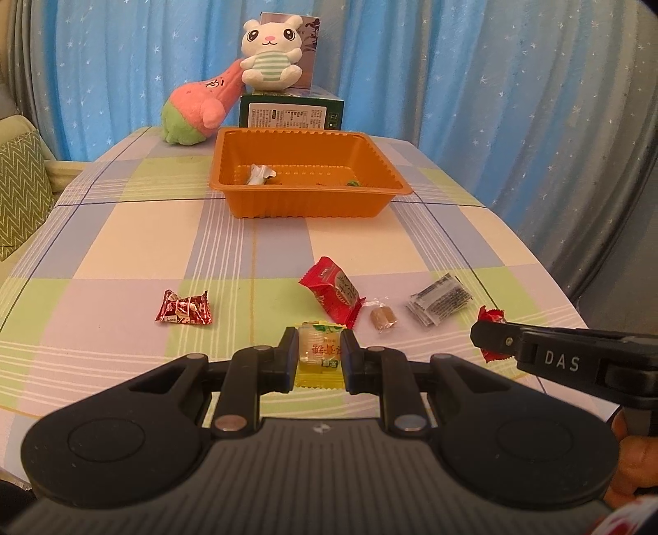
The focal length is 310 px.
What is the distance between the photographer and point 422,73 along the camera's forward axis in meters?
0.70

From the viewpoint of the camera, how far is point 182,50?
0.71m

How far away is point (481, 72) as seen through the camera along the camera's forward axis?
715mm

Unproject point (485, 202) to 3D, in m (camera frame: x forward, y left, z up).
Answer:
(1.010, -0.611, 0.214)

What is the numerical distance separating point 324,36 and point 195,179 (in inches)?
21.16

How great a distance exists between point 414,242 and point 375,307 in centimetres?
15.6

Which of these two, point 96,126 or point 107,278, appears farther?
point 96,126

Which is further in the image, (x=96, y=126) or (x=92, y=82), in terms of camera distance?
(x=96, y=126)

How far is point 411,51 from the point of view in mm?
698

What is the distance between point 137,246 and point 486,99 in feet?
3.19

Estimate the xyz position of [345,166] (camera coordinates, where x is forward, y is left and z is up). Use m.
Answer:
(0.564, -0.047, 0.177)

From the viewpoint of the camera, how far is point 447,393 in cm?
7.5

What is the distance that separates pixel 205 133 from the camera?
0.58 metres

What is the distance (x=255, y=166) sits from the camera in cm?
46.9

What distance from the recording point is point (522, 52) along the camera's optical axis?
63.1 cm

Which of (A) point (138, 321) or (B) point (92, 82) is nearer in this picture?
(A) point (138, 321)

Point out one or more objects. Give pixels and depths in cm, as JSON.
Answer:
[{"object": "desk", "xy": [123, 247], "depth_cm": 32.8}, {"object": "yellow candy", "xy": [320, 356], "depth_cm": 12.9}]

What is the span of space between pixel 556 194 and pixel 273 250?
1106 mm
